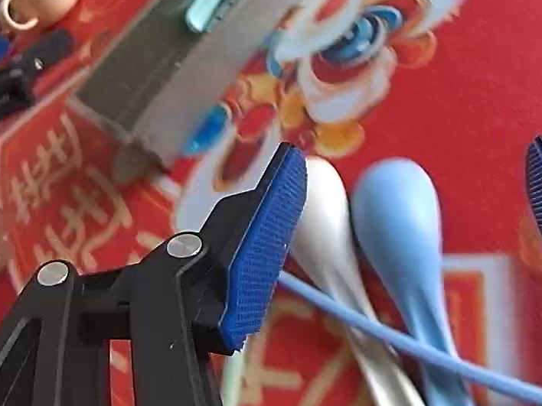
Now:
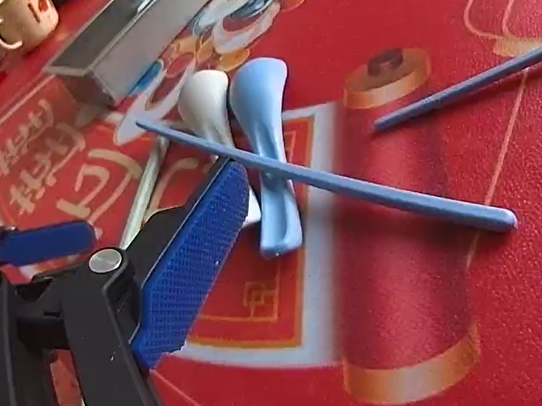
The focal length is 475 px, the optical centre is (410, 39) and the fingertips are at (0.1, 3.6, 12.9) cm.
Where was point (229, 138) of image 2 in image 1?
[365, 298]
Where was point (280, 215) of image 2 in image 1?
out of view
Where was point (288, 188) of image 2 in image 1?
[466, 391]
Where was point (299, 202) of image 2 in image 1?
[477, 405]
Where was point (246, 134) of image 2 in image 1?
[394, 301]
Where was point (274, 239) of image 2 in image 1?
out of view
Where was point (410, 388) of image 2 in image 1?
out of view
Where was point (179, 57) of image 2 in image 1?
[254, 109]
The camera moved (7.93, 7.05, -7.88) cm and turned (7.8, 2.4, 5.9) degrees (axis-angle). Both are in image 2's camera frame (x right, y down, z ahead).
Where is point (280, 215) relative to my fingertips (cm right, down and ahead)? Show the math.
In image 1: out of view, so can't triangulate
Depth by eye ≈ 17.5 cm
Right of the camera ≈ -5.2 cm
Down from the camera ≈ 7.0 cm
From the fingertips = (right, down, depth) − fingertips = (-5.2, 7.0, 17.5) − (0.1, 3.6, 12.9) = (-5.3, 3.4, 4.6) cm
Between the fingers? no
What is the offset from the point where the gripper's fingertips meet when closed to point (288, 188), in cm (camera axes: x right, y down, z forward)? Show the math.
In image 1: (466, 391)
Lens distortion: too large to triangulate
Depth by eye ≈ 19.3 cm
Right of the camera ≈ -5.3 cm
Down from the camera ≈ 6.4 cm
From the fingertips = (right, down, depth) − fingertips = (-5.3, 6.4, 19.3) − (0.1, 3.6, 12.9) = (-5.4, 2.8, 6.4) cm
Between the fingers? no
